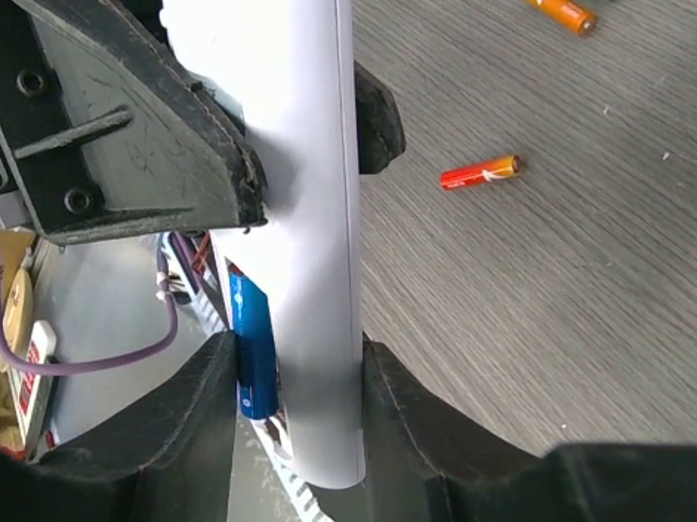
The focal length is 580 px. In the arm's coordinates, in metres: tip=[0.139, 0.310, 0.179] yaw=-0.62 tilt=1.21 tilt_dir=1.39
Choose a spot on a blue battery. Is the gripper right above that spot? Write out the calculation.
Blue battery: at (258, 392)
Spot straight below the gripper: (580, 356)
Error right in the picture ≈ 0.000 m
Error up in the picture ≈ -0.010 m
Picture right, in the arm's axes = (cos(yaw), sin(yaw)) = (cos(-0.62), sin(-0.62)) = (0.814, -0.581)
Picture up, in the arm's axes = (-sin(yaw), cos(yaw)) = (0.581, 0.814)
Move = error right * picture right + error up * picture up = 0.000 * (0.814, -0.581) + (-0.010) * (0.581, 0.814) = (-0.006, -0.008) m
New position = tip + move = (0.139, 0.310) + (-0.006, -0.008) = (0.133, 0.302) m
Distance to move = sqrt((-0.006)^2 + (-0.008)^2) = 0.010 m
Lined up (within 0.02 m)? 0.010 < 0.02, so yes
